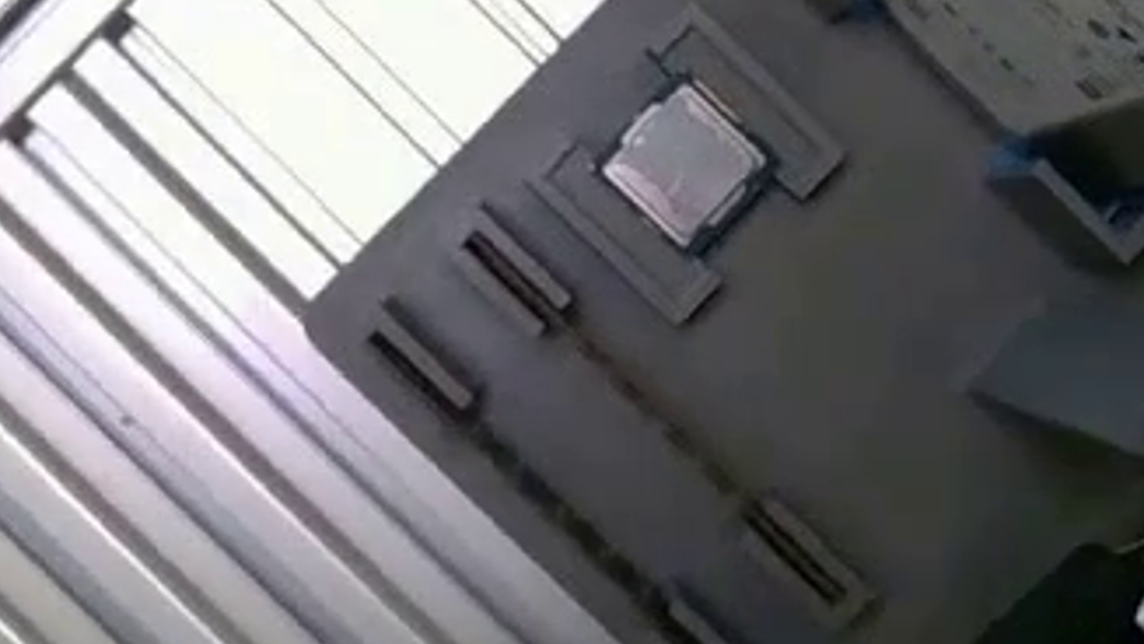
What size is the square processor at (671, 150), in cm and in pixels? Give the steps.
Actual span ≈ 3.5 cm
Edges: (638, 117), (732, 211)
Span in pixels = √((732 − 638)² + (211 − 117)²) = 133 px
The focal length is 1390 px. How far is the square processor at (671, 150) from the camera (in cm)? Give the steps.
Depth = focal length × actual span / span in pixels = 1390 × 3.5 / 133 = 36.6 cm
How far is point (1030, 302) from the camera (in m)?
0.374
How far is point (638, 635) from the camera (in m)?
0.376
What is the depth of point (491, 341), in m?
0.371
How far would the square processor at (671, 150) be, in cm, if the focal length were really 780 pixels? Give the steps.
Depth = focal length × actual span / span in pixels = 780 × 3.5 / 133 = 20.5 cm
